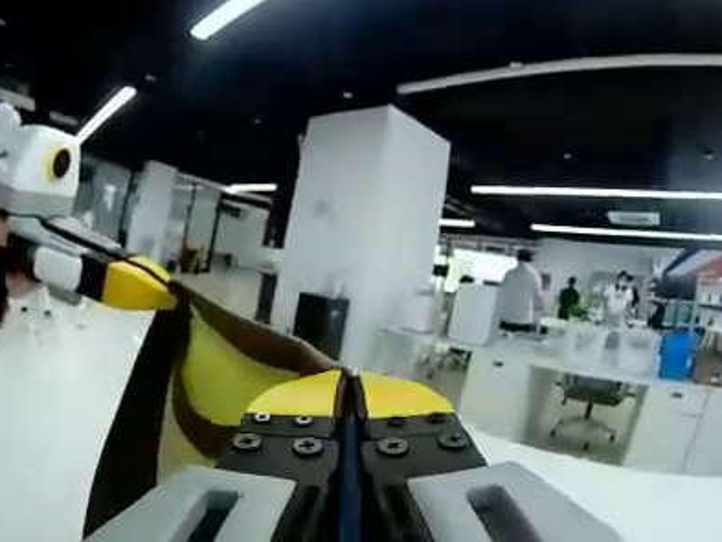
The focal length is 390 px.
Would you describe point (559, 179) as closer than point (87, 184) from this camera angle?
Yes

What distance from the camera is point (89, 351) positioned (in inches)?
38.62

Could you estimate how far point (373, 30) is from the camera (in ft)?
8.107

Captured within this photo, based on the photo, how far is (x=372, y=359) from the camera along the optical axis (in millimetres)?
3208

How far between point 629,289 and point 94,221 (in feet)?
28.775

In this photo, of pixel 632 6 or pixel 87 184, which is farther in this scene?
pixel 87 184

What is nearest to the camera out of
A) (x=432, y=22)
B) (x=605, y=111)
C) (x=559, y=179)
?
(x=432, y=22)

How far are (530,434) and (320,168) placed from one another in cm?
291.6

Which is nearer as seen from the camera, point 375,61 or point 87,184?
point 375,61

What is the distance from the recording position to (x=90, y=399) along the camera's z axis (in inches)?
28.66

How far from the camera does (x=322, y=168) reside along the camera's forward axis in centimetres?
349.7

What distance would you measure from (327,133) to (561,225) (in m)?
4.630

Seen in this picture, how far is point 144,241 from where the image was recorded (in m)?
5.596

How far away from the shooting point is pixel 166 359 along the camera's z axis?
0.222 m

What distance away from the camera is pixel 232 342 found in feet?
0.646

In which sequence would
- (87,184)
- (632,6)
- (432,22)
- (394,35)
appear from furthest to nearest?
(87,184), (394,35), (432,22), (632,6)

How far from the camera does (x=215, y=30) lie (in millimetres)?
2213

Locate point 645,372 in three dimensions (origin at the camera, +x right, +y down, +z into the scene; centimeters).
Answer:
(169.6, 69.2, 183.3)

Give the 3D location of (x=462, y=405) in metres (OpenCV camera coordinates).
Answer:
(0.669, 0.917, 2.449)

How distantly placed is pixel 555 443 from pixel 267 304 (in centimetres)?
297.0

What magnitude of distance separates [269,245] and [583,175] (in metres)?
3.844

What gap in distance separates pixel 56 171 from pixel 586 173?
16.499 ft

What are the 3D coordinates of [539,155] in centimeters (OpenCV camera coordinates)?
(202.9, -123.8, 392.5)
